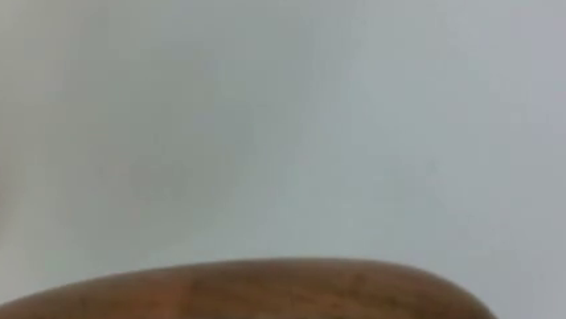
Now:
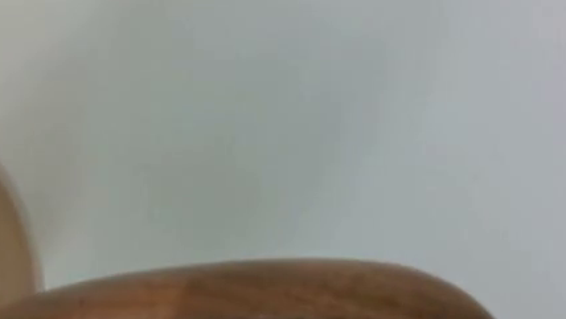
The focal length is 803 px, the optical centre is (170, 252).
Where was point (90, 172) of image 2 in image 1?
[34, 151]
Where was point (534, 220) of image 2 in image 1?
[495, 125]
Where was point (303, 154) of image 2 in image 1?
[251, 96]
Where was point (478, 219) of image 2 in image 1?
[438, 133]
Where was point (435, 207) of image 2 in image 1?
[394, 128]
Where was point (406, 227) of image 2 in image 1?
[367, 153]
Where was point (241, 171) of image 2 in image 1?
[190, 124]
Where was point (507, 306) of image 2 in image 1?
[480, 217]
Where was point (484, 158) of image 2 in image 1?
[436, 69]
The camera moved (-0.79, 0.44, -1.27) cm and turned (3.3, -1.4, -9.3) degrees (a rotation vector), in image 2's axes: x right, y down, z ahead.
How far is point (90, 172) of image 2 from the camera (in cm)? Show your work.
In image 1: (34, 151)
Lens distortion: small
Without the rotation = (34, 151) rotated by (-3.3, 1.4, 9.3) degrees = (69, 179)
Parallax in x = 69 - 90 = -21 px
Pixels from centre = 69 - 170 = -101 px
Depth = (focal length × move right - pixels from centre × move ahead) / parallax = (803 × (-0.79) - (-101) × (-1.27)) / (-21) = (-634.37 - 128.27) / (-21) = -762.64 / (-21) = 36.3 cm
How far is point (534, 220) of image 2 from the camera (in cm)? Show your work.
In image 1: (495, 125)
Lens distortion: small
Without the rotation = (495, 125) rotated by (-3.3, 1.4, 9.3) degrees = (529, 227)
Parallax in y = 227 - 220 = 7 px, too small to triangulate
Depth ≈ 41.2 cm
